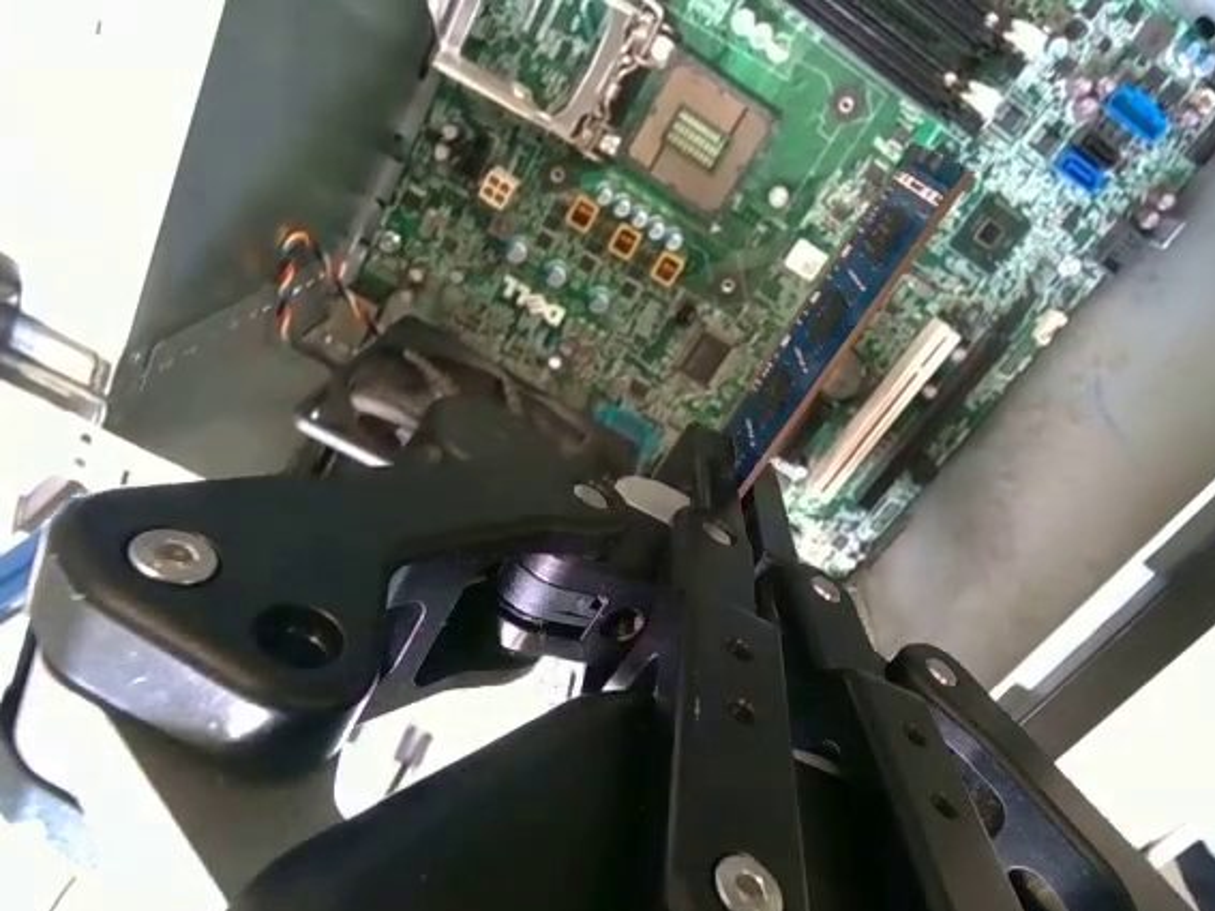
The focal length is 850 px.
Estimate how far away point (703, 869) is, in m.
0.063
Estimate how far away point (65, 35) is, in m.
0.167
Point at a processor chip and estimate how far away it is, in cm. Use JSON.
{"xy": [701, 133], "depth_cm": 30.2}
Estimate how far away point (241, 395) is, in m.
0.246
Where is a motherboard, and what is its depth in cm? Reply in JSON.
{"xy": [646, 198], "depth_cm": 31.4}
